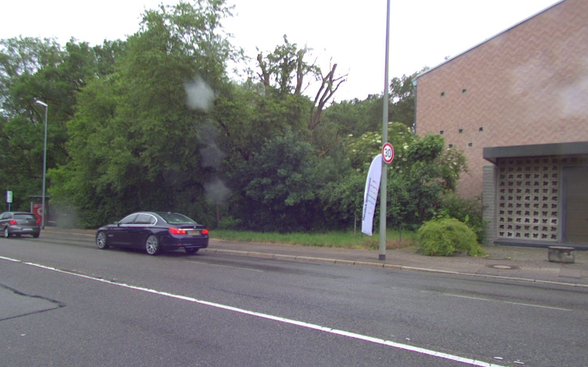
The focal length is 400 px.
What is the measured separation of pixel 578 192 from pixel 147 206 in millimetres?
23748

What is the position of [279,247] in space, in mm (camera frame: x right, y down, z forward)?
(-627, 2522, 16161)

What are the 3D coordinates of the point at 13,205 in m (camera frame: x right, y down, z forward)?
(-31.24, 2.28, 41.94)

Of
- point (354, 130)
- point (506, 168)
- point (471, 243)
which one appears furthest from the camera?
point (354, 130)

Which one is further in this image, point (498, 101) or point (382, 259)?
point (498, 101)

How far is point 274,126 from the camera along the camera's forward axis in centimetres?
2182

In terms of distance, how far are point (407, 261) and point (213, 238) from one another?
5.93 m

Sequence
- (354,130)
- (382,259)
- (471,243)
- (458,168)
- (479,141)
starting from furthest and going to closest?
(354,130)
(479,141)
(458,168)
(471,243)
(382,259)

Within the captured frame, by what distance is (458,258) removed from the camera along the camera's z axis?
1275cm

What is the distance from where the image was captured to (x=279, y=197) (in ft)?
66.5

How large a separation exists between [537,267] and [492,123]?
42.0ft

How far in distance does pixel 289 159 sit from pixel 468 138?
32.4 ft

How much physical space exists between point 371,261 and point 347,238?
4925 millimetres

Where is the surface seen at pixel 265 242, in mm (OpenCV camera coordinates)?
(-1281, 2556, 17857)

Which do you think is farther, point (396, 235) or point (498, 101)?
point (498, 101)

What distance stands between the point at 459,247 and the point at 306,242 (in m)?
5.70

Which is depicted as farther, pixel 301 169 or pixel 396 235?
pixel 301 169

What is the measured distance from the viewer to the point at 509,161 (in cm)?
1833

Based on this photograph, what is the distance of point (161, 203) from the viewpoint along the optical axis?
86.5 ft

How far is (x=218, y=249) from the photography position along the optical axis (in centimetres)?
1263

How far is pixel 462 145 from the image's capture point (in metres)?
22.8

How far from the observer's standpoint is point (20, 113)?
133 ft

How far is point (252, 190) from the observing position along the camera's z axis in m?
20.4
